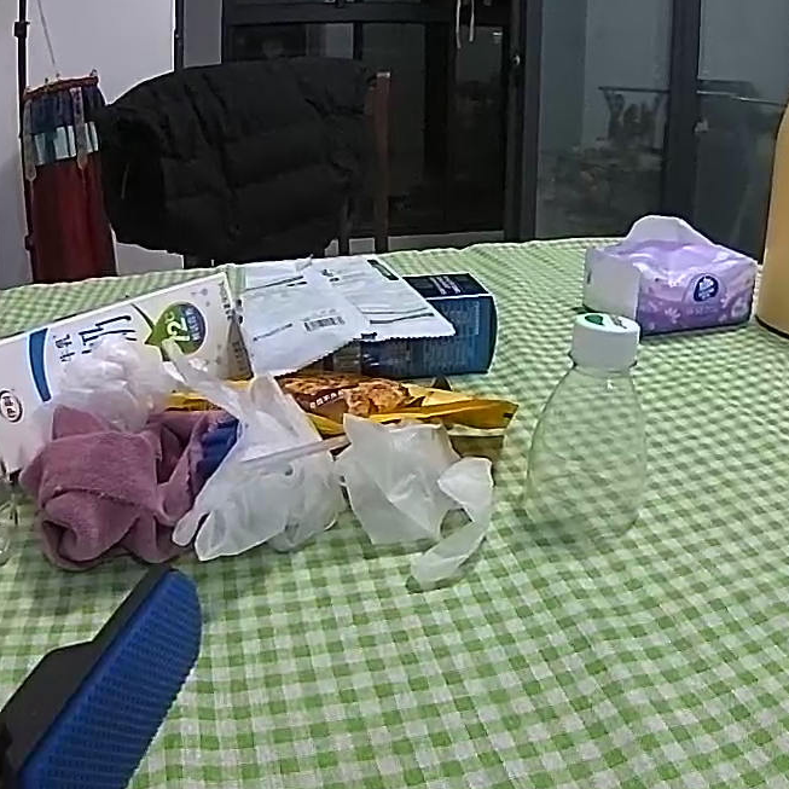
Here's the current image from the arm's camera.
Suppose another picture is butted against this photo's left edge. Is the tissue pack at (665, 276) nearer that shared border than the opposite edge? Answer: no
Of left or right, which half of the picture contains the tissue pack? Answer: right
